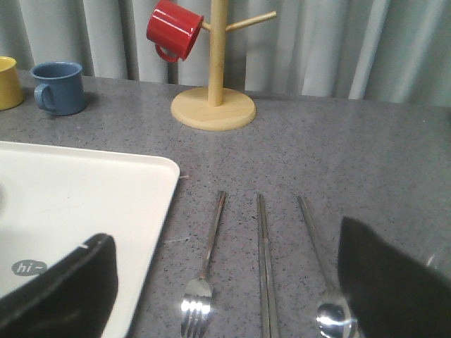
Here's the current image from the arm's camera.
* **wrist-cam fingertip alignment to the fork located at 196,302:** left by 1.1 inches, down by 6.0 inches
* **fingertip-to-white plate located at 65,195 distance:** 13.7 inches
* **the spoon located at 335,320 vertical offset from gripper line, end-effector frame:** down by 6.4 inches
